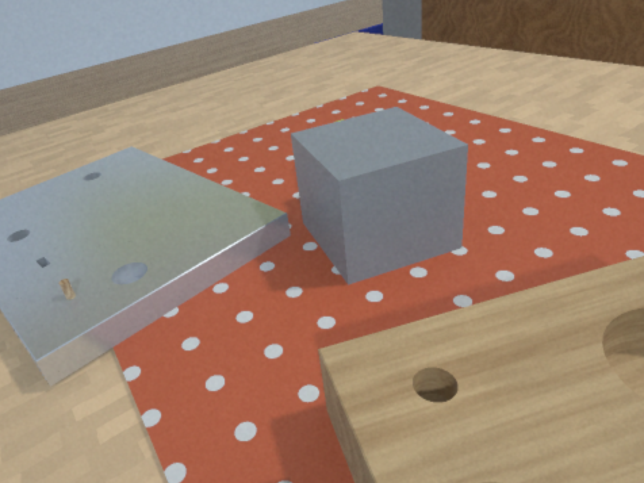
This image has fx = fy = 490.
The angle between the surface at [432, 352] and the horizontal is 0°.
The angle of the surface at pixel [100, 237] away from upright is 90°.
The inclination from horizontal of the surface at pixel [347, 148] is 0°.
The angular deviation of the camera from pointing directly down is 56°.
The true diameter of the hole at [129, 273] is 2 centimeters.
